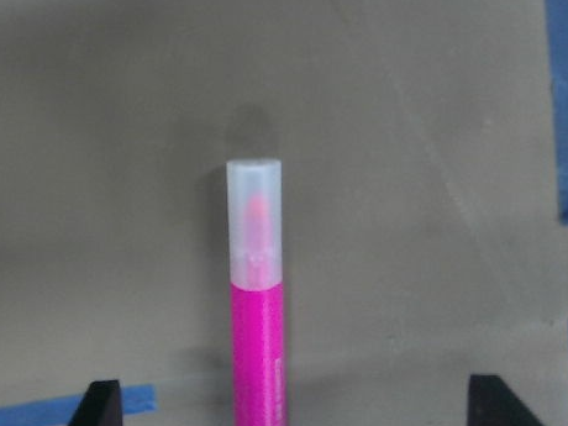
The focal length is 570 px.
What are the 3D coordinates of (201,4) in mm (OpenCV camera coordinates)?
(-23, -58, 155)

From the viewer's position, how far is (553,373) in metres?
0.189

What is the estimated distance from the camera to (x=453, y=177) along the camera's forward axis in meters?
0.171

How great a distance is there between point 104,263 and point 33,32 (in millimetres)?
70

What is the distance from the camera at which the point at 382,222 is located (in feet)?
0.570

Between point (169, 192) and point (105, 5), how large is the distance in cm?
5.6

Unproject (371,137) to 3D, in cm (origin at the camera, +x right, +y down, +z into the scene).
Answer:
(2.5, -2.2, 16.7)

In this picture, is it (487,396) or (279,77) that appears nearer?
(487,396)

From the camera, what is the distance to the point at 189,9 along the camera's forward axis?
15.5cm

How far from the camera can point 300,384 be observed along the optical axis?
0.612ft

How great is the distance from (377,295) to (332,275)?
15 mm

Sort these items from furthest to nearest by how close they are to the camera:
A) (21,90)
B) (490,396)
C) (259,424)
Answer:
(259,424), (21,90), (490,396)

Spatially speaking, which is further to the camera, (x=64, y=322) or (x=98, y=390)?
(x=64, y=322)

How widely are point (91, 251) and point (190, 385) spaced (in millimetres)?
54

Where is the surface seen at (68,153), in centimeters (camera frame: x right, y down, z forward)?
(-6.3, -1.7, 16.4)

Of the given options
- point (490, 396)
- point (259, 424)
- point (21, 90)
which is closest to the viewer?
point (490, 396)

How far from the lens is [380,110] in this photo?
16.5 cm

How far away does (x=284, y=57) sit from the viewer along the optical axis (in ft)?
0.525

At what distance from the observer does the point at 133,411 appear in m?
0.186

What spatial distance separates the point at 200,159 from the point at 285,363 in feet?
0.230

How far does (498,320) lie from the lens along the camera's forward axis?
0.184 m

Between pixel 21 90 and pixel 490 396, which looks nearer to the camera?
pixel 490 396

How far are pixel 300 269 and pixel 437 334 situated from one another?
0.048m
